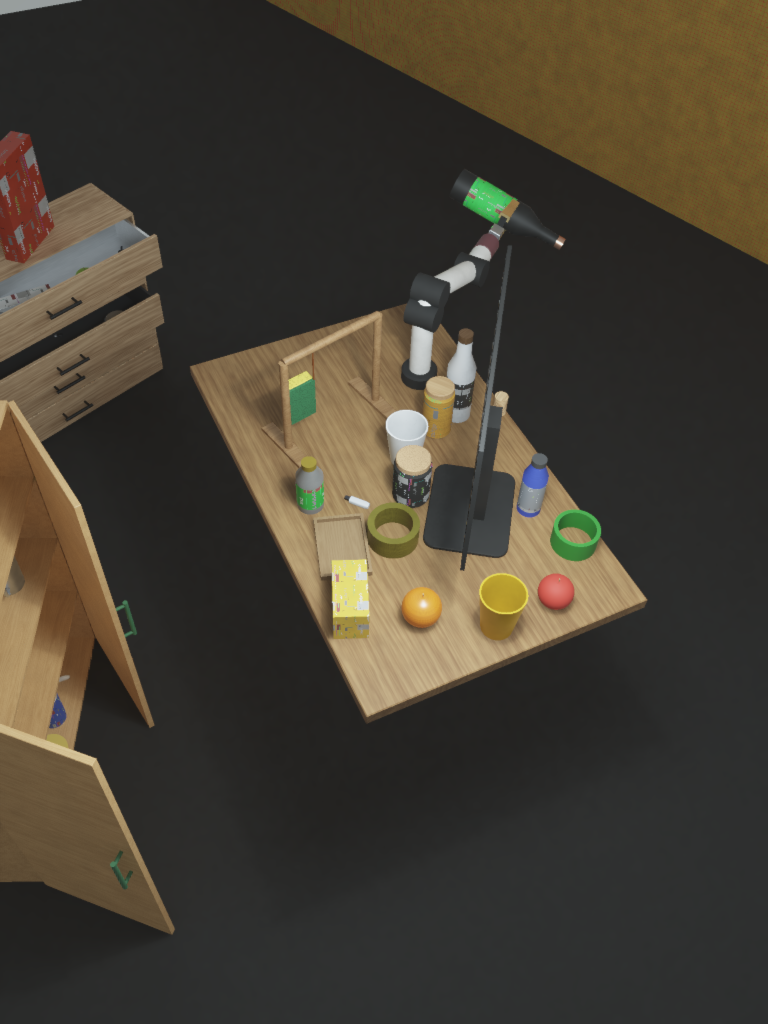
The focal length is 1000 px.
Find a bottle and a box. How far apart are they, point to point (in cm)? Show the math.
Bottle: at (309, 486), depth ≈ 195.0 cm
Box: at (350, 599), depth ≈ 180.6 cm
Difference in the image plane ≈ 22.4 cm
Depth difference = 195.0 − 180.6 = 14.4 cm
Distance = √(difference in the image plane² + depth difference²) = √(22.4² + 14.4²) = 26.6 cm
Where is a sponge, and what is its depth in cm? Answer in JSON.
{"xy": [302, 397], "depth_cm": 203.8}
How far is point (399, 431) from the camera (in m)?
2.100
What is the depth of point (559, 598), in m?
1.851
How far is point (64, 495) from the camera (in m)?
1.980
